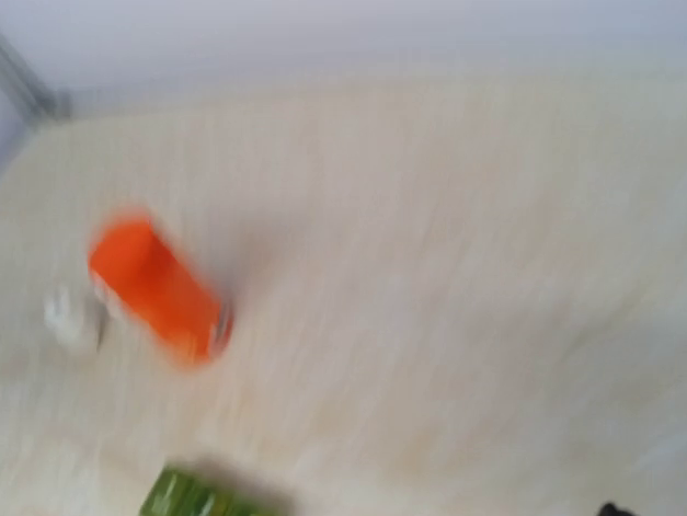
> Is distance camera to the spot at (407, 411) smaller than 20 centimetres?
No
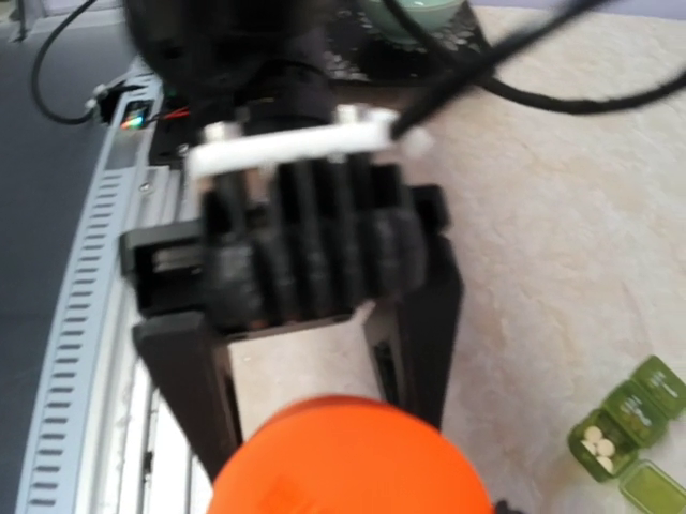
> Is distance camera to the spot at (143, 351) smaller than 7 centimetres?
No
